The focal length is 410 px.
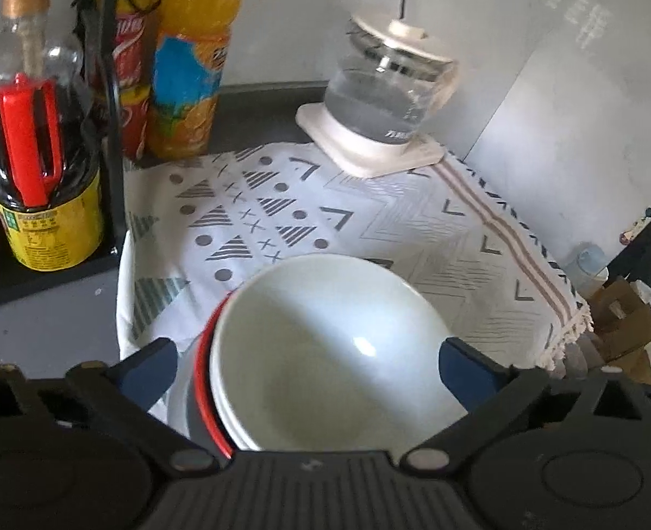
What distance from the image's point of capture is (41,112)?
0.698 ft

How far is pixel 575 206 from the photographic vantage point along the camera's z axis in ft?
3.399

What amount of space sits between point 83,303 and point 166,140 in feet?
0.712

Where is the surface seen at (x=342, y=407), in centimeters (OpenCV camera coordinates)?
(1.2, 10.3, 27.9)

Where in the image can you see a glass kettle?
(391, 93)

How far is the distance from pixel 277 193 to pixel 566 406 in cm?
43.6

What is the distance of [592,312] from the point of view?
1.340 metres

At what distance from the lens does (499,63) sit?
36.03 inches

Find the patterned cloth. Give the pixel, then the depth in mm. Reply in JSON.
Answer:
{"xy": [369, 219], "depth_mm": 511}

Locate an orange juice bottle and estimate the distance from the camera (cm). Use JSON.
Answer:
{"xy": [195, 43], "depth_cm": 34.7}

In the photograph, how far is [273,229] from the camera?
44.7 centimetres

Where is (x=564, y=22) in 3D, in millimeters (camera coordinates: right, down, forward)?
(690, -672, 847)

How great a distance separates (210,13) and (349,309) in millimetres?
309

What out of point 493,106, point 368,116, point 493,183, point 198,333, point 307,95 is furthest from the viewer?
point 493,183

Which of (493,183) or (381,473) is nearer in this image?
(381,473)

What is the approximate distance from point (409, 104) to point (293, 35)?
19.7 centimetres

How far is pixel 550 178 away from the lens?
107.6 centimetres

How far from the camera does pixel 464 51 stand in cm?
78.4

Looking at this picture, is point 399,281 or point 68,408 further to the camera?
point 399,281

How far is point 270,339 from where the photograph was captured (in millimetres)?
265
